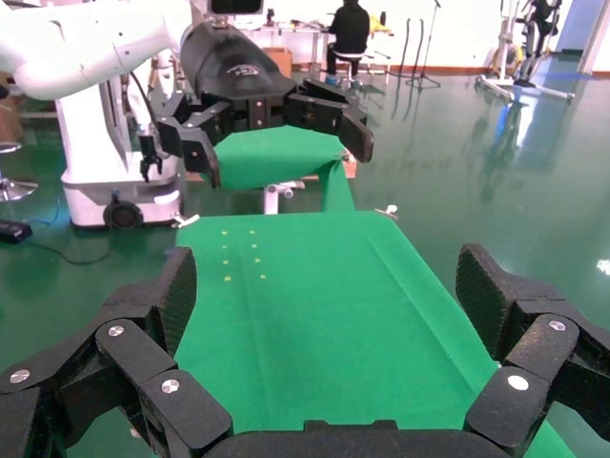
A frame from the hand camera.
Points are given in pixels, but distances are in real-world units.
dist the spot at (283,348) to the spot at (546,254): 1.8 metres.
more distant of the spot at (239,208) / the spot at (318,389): The spot at (239,208).
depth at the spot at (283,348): 0.7 metres.
